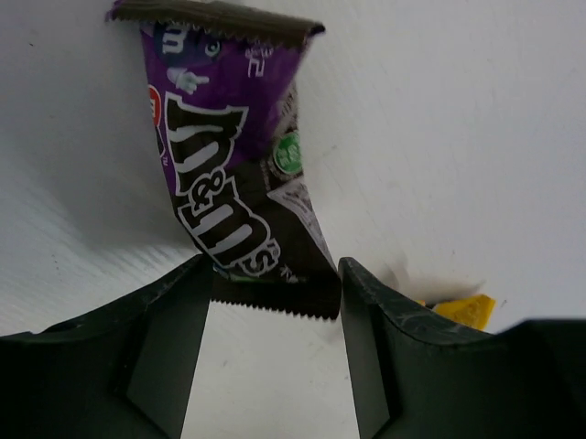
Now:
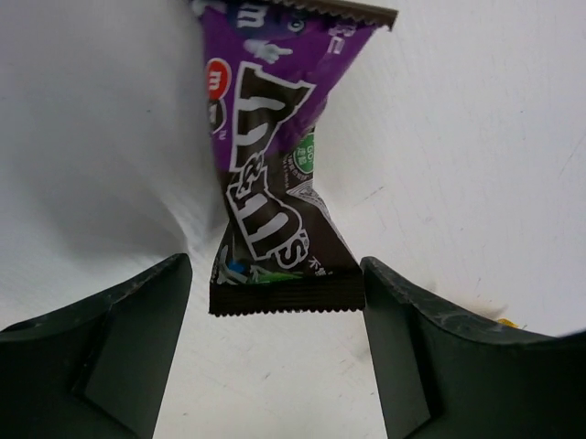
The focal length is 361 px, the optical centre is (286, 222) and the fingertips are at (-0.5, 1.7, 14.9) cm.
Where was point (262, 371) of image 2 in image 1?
[219, 358]
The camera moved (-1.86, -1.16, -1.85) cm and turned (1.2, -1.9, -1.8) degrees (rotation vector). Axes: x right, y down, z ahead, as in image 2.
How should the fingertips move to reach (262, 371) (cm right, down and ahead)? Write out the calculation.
Match in image 1: (219, 358)
Lens distortion: small
With the camera's turn undone = (219, 358) rotated by (-1.2, 1.9, 1.8) degrees = (226, 364)
Shift in x = 226 − 262 = -36 px
Pixels from centre = 226 − 286 = -60 px
Depth = (focal length × move right − pixels from centre × move ahead) ÷ shift = (361 × (-1.86) − (-60) × (-1.85)) ÷ (-36) = (-671.46 − 111) ÷ (-36) = -782.46 ÷ (-36) = 21.7 cm
Right of the camera = (x − centre x) × depth ÷ focal length = (262 − 286) × 21.7 ÷ 361 = -1.4 cm
Down from the camera = (y − centre y) × depth ÷ focal length = (371 − 222) × 21.7 ÷ 361 = 9.0 cm
Offset = (right, down, depth) − fingertips = (-1.4, 9.0, 21.7) − (-0.5, 1.7, 14.9) = (-0.9, 7.3, 6.8) cm
Is that point where the fingertips would close? no
